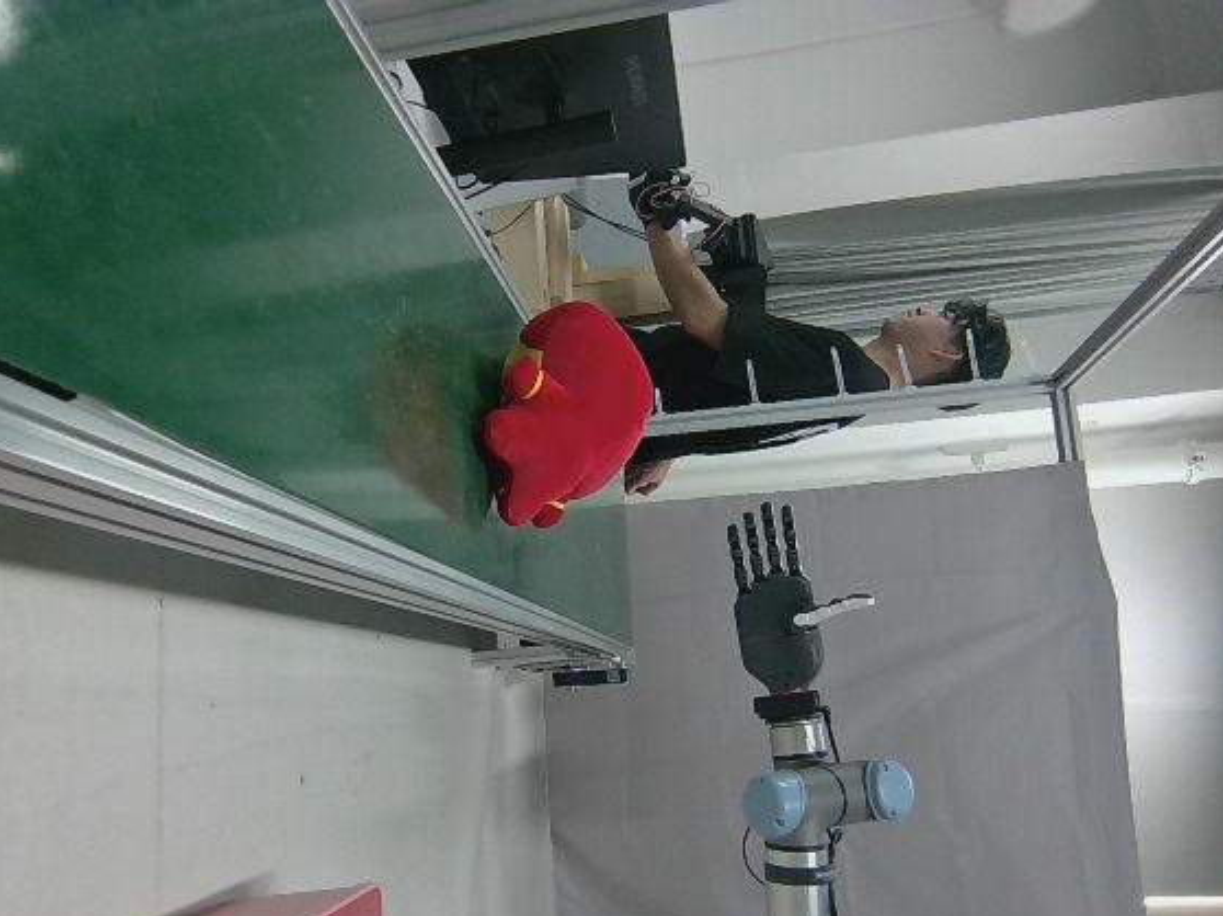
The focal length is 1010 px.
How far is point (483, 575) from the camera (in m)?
0.69
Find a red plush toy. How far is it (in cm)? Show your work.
Pixel: (573, 421)
Endpoints: (511, 524), (613, 320)
Size in pixels = √((613 - 511)² + (524 - 320)²) = 228 px
Real size ≈ 17.3 cm
Depth = focal length × real size / size in pixels = 1010 × 17.3 / 228 = 76.6 cm
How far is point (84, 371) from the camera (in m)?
0.27
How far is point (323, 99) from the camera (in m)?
0.46
